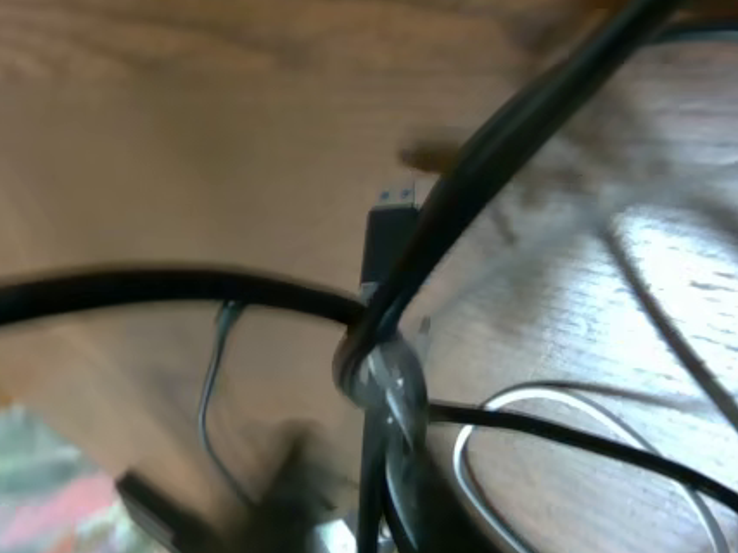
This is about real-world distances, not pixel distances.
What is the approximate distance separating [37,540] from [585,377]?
3.361ft

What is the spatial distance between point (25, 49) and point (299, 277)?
198mm

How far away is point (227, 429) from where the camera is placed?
1.170 feet

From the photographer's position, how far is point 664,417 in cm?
16.3

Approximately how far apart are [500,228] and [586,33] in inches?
2.24

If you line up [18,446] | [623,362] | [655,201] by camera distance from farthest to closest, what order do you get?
[18,446], [623,362], [655,201]

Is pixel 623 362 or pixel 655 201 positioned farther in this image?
pixel 623 362

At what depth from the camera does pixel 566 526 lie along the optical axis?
0.21 meters

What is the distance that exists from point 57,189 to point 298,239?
0.677 feet

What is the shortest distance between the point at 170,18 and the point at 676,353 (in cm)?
20.1

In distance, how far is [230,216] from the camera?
9.50 inches

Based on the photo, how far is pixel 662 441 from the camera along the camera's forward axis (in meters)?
0.17

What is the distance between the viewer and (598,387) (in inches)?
6.75

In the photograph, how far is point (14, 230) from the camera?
425 mm

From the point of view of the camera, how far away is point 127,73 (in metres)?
0.24

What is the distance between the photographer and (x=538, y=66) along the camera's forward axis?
0.14m

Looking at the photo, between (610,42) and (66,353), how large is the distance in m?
0.52

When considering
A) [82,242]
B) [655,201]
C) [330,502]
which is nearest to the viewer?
[655,201]

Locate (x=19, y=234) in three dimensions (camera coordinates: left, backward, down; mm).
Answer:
(272, -421, -33)

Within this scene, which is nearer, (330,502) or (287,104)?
(287,104)

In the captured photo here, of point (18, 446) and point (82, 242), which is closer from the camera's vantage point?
point (82, 242)

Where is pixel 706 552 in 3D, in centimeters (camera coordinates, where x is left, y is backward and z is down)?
(-10.3, -17.7, 8.4)

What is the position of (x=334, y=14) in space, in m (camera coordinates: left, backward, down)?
(0.010, -0.161, -0.077)
